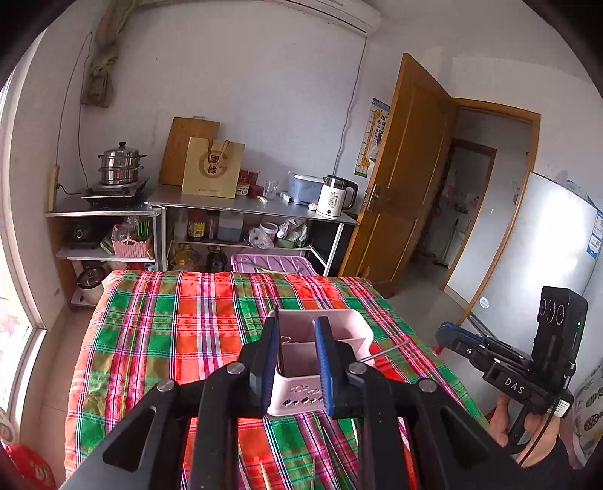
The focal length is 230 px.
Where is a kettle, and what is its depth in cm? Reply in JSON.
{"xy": [334, 193], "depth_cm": 125.1}
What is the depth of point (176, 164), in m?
1.195
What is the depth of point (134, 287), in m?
0.444
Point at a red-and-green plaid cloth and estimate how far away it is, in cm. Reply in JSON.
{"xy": [155, 325], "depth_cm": 38.0}
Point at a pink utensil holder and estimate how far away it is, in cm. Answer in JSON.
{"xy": [296, 390], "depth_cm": 27.7}
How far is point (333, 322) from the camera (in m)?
0.359
